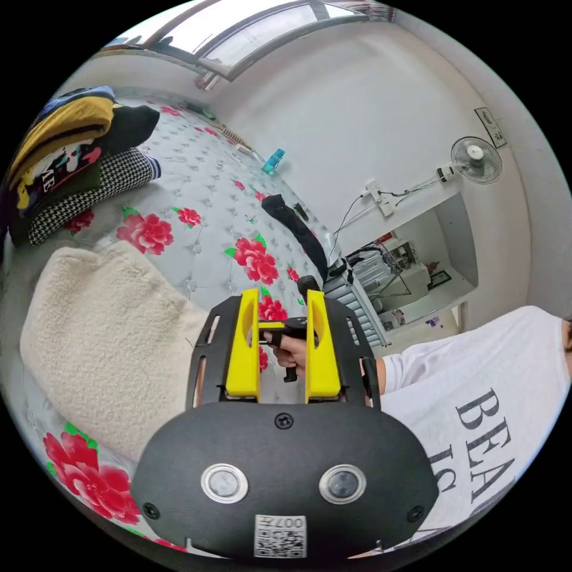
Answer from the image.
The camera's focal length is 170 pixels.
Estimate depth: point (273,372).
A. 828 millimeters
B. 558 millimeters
B. 558 millimeters
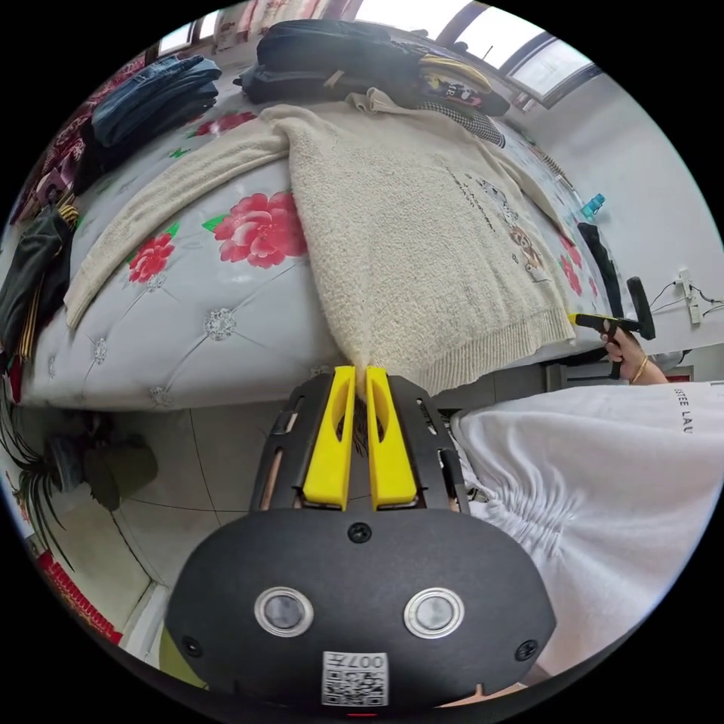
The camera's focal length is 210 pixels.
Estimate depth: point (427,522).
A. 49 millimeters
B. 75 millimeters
A. 49 millimeters
